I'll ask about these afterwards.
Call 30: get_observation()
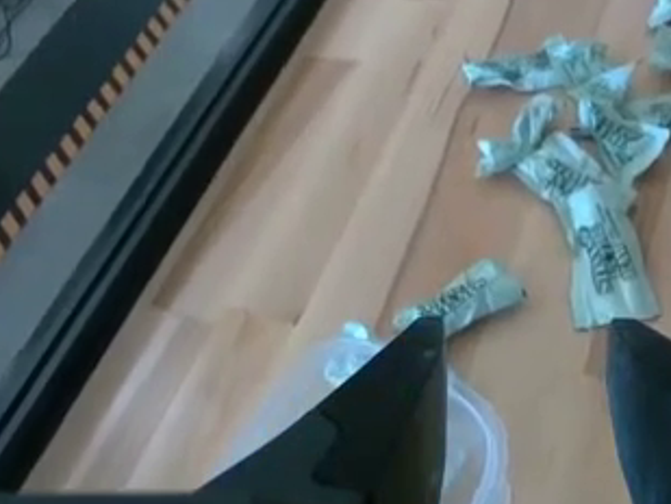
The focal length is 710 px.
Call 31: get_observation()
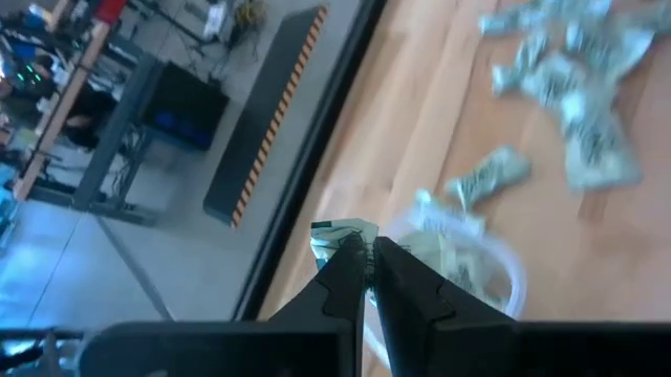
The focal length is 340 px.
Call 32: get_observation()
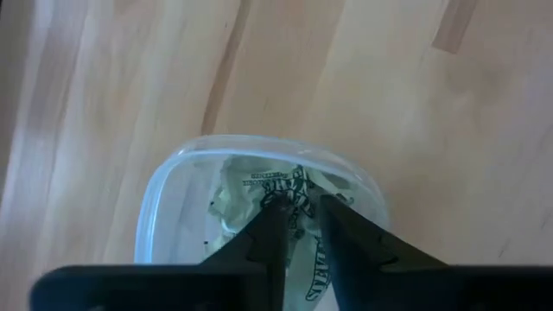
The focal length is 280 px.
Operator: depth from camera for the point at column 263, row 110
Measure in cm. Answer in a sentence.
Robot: Seen from the camera, the point at column 263, row 110 lies at a depth of 14.1 cm.
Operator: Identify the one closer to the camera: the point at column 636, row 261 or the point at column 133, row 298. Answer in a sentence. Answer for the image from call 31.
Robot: Of the two, the point at column 636, row 261 and the point at column 133, row 298, the one nearest the camera is the point at column 636, row 261.
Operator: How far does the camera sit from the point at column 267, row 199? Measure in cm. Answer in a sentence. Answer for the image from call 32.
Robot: The range from the camera to the point at column 267, row 199 is 11.2 cm.
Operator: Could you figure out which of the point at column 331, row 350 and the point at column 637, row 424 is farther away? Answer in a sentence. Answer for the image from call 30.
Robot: In terms of distance to the camera, between the point at column 331, row 350 and the point at column 637, row 424 the larger belongs to the point at column 331, row 350.
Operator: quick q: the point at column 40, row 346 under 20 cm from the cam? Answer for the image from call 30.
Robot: Nope
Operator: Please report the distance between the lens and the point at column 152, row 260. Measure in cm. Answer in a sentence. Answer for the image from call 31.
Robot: The point at column 152, row 260 has a depth from the camera of 251.8 cm.
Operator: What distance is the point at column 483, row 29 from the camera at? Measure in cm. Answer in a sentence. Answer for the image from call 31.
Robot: Looking through the camera, the point at column 483, row 29 is about 27.1 cm away.
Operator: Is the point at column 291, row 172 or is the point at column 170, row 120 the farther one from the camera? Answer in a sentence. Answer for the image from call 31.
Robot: Between the point at column 291, row 172 and the point at column 170, row 120, the greater distance from the camera belongs to the point at column 170, row 120.
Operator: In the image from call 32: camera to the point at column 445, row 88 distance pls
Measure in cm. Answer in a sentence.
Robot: From the lens, the point at column 445, row 88 is about 12.8 cm away.
